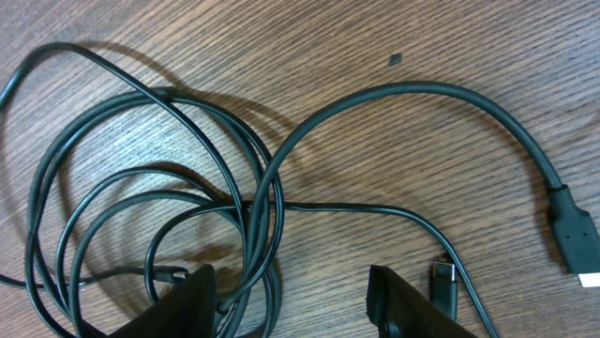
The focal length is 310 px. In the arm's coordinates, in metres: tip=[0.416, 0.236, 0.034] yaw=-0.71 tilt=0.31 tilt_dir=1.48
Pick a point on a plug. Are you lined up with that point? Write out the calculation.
Plug: at (572, 223)
Spot straight below the gripper: (314, 229)
Error right in the image ~ 0.097 m
Error up in the image ~ 0.012 m
Image right, in the arm's axes = (cos(yaw), sin(yaw)) = (cos(-0.71), sin(-0.71)) = (0.758, -0.652)
Image up, in the arm's axes = (-sin(yaw), cos(yaw)) = (0.652, 0.758)
Move = error right * image right + error up * image up = 0.097 * (0.758, -0.652) + 0.012 * (0.652, 0.758) = (0.081, -0.054) m
Goal = tip + move = (0.416, 0.236) + (0.081, -0.054) = (0.497, 0.182) m
Distance to move = sqrt(0.081**2 + (-0.054)**2) = 0.097 m
Lined up (within 0.02 m)? 0.097 >= 0.02, so no
